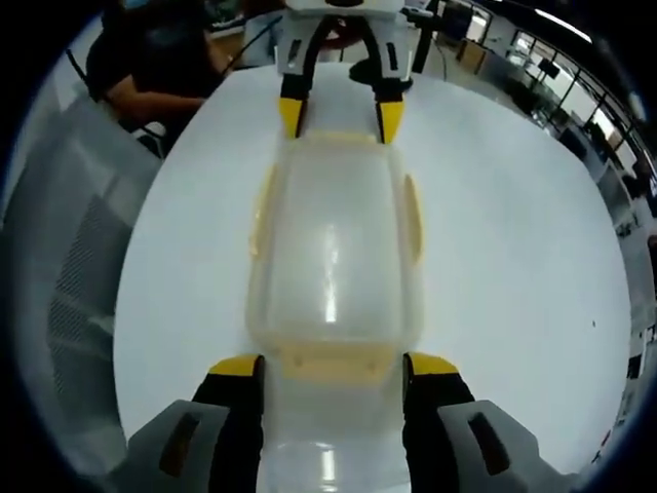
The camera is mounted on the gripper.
Q: Give the depth of the spot at pixel 495,335 relative to the camera.
A: about 127 millimeters
Q: How long would a straight line from the spot at pixel 278,117 to the spot at pixel 312,403 be?
A: about 273 millimeters
Q: 220 millimeters: is the spot at pixel 353,420 farther than that from the camera? (Y/N)
A: N
Q: How far away does the spot at pixel 312,403 sit from the point where this was shot?
A: about 111 millimeters
Q: Which one's nearer, the spot at pixel 481,203 or the spot at pixel 284,80?
A: the spot at pixel 284,80
Q: What is the true 3D distance from the spot at pixel 333,277 to the spot at pixel 481,203?
A: about 164 millimeters
